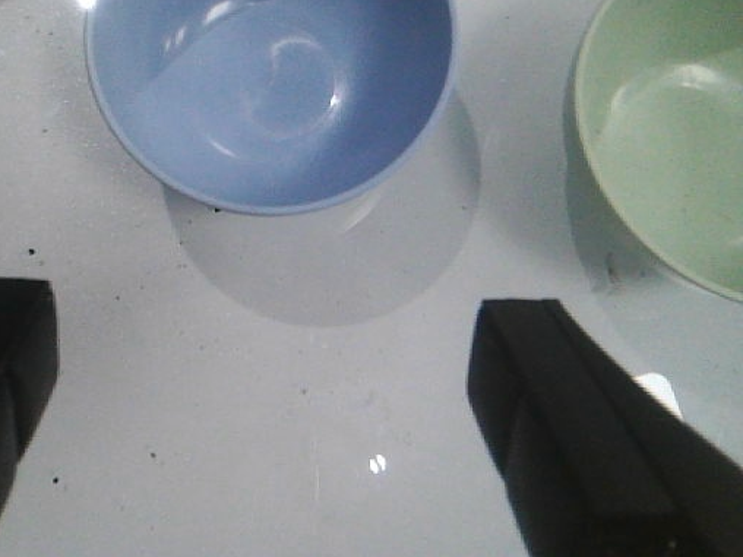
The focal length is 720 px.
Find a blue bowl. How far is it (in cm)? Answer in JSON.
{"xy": [269, 24], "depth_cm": 31.8}
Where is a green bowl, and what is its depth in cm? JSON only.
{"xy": [660, 60], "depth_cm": 30.8}
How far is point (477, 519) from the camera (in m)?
0.273
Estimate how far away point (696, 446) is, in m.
0.078
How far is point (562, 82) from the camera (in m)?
0.312
